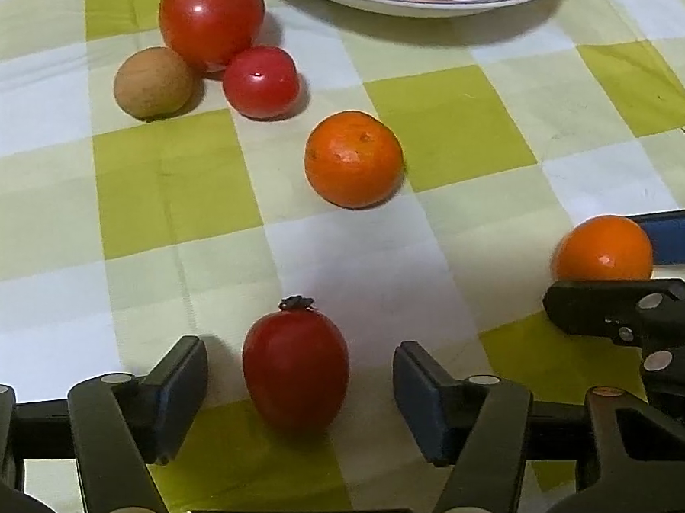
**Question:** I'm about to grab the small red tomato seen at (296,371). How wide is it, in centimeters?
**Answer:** Approx. 3.0 cm.

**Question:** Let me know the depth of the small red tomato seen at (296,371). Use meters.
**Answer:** Approx. 0.140 m.

